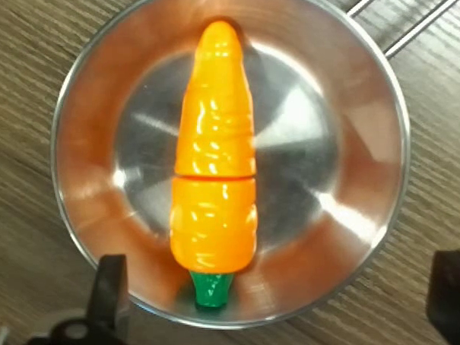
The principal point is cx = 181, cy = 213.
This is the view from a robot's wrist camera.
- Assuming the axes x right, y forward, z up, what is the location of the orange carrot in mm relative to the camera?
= (14, 199, 25)
